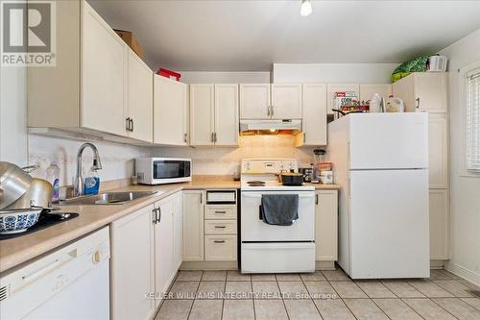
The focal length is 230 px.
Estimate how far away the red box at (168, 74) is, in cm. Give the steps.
Endpoints: (157, 70), (181, 77)
Physical size ≈ 29.8 cm
Apparent size = √((181 - 157)² + (77 - 70)²) = 25 px
Depth = focal length · physical size / apparent size = 230 · 29.8 / 25 = 274.2 cm
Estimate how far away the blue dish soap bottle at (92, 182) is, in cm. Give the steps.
Endpoints: (92, 167), (90, 195)
Physical size ≈ 21.9 cm
Apparent size = √((92 - 90)² + (195 - 167)²) = 28 px
Depth = focal length · physical size / apparent size = 230 · 21.9 / 28 = 179.9 cm
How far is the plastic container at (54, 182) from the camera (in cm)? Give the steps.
Endpoints: (53, 161), (52, 202)
Physical size ≈ 26.4 cm
Apparent size = √((53 - 52)² + (202 - 161)²) = 41 px
Depth = focal length · physical size / apparent size = 230 · 26.4 / 41 = 148.1 cm
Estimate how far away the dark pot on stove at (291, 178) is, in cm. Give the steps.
Endpoints: (280, 179), (303, 179)
Physical size ≈ 26.0 cm
Apparent size = 303 - 280 = 23 px
Depth = focal length · physical size / apparent size = 230 · 26.0 / 23 = 260.0 cm
